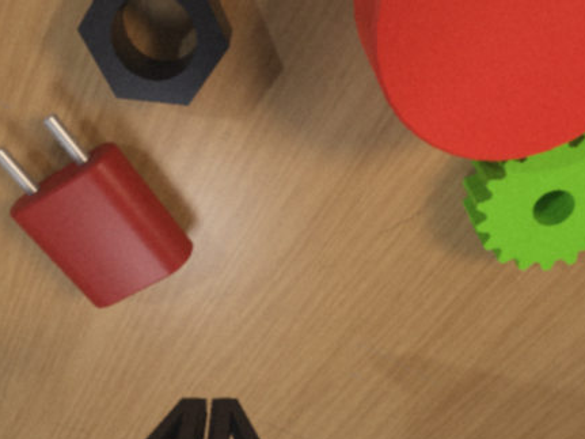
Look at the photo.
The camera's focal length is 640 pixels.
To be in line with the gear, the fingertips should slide 9.9 cm to the right.
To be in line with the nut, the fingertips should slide 1.7 cm to the left.
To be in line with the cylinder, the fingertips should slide 6.2 cm to the right.
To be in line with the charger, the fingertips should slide 3.4 cm to the left.
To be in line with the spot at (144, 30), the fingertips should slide 1.9 cm to the left.
